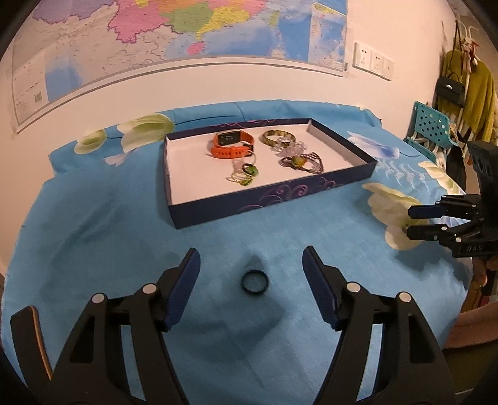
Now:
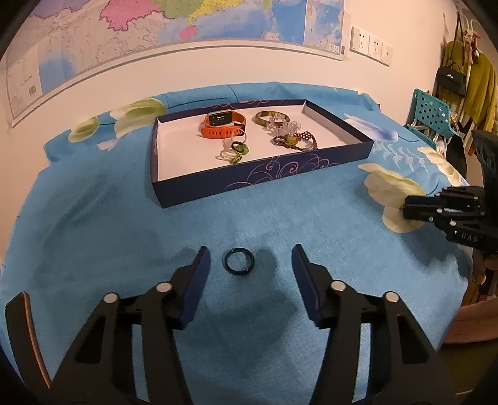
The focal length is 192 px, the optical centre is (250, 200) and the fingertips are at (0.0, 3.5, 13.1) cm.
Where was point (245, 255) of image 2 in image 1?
[260, 276]
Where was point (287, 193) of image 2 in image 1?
[296, 215]
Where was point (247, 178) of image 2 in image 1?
[259, 201]
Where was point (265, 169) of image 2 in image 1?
[276, 192]
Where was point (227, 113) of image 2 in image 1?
[235, 132]
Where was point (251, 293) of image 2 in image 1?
[266, 311]
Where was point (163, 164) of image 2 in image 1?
[175, 185]
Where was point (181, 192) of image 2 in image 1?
[196, 214]
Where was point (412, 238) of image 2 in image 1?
[413, 255]
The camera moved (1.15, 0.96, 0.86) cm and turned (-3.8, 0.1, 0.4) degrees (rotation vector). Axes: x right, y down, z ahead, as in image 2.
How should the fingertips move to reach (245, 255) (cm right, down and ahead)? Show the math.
In image 1: (260, 276)
Lens distortion: small
Corrected for the turn = (260, 276) rotated by (3.8, -0.1, -0.4) degrees = (260, 262)
Shift in x = 260 - 245 = 15 px
Pixels from centre = 260 - 250 = 10 px
Depth = (focal length * move right - pixels from centre * move ahead) / shift = (192 * 1.15 - 10 * 0.86) / 15 = (220.8 - 8.6) / 15 = 212.2 / 15 = 14.1 cm
Right of the camera: about -0.4 cm
Down from the camera: about 4.2 cm
From the fingertips = (right, down, depth) - fingertips = (-0.4, 4.2, 14.1) - (0.0, 3.5, 13.1) = (-0.4, 0.7, 1.0) cm
Between the fingers? maybe
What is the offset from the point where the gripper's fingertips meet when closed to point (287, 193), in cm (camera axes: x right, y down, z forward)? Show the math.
In image 1: (296, 215)
Lens distortion: small
Corrected for the turn = (296, 215) rotated by (3.8, -0.1, -0.4) degrees = (296, 202)
Shift in x = 296 - 287 = 9 px, too small to triangulate
Depth by eye: about 19.3 cm
Right of the camera = (x - centre x) * depth / focal length = (287 - 250) * 19.3 / 192 = 3.7 cm
Down from the camera = (y - centre y) * depth / focal length = (193 - 200) * 19.3 / 192 = -0.7 cm
From the fingertips = (right, down, depth) - fingertips = (3.7, -0.7, 19.3) - (0.0, 3.5, 13.1) = (3.7, -4.2, 6.2) cm
Between the fingers? no
